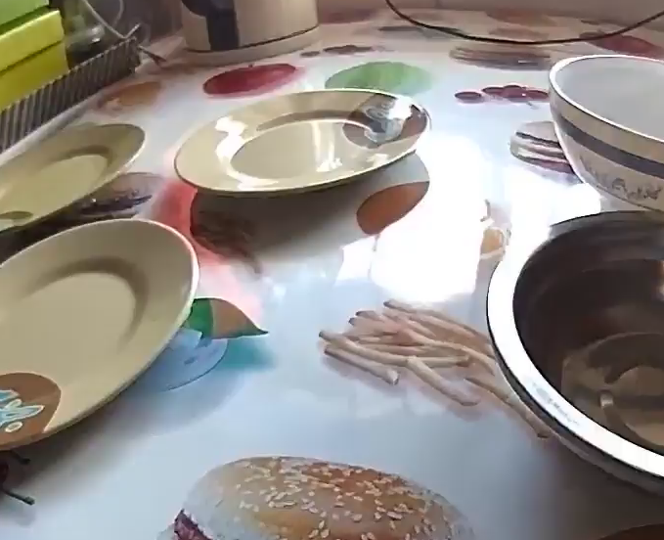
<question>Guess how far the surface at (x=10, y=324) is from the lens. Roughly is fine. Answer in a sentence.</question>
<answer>The estimated depth of the surface at (x=10, y=324) from the camera is 27 cm.</answer>
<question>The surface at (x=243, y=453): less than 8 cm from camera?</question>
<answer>no</answer>
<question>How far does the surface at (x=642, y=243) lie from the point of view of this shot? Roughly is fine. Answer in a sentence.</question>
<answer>The range from the camera to the surface at (x=642, y=243) is 20 cm.</answer>
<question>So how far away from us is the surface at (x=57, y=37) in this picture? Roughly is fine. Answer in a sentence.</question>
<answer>From where the picture was taken, the surface at (x=57, y=37) is about 59 cm away.</answer>
